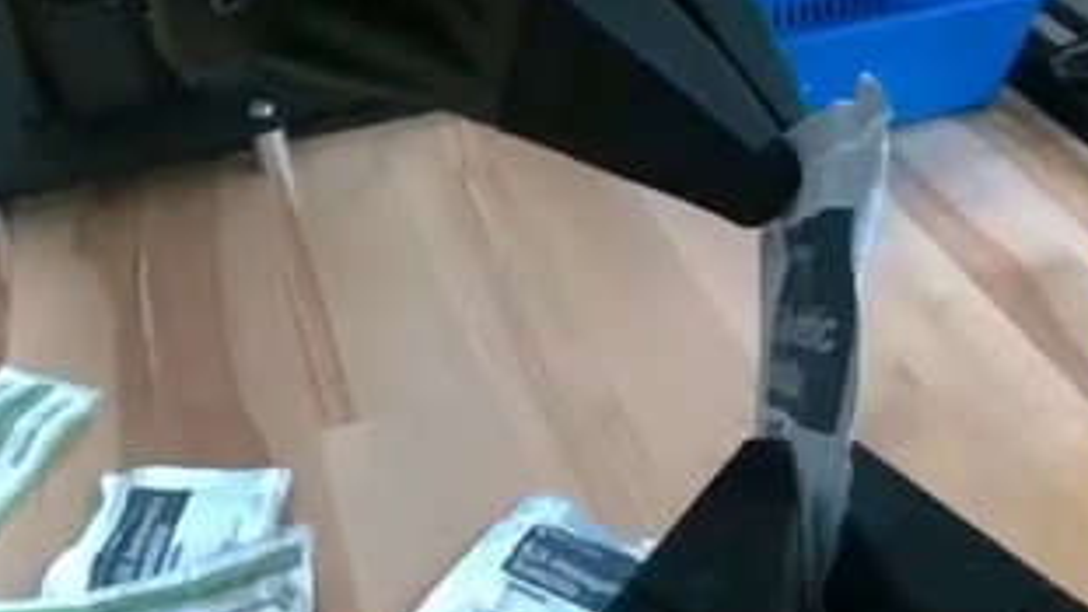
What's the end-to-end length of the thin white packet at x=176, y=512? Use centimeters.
Approx. 5.6 centimetres

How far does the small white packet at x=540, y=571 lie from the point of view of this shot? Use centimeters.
Approx. 30.1 centimetres

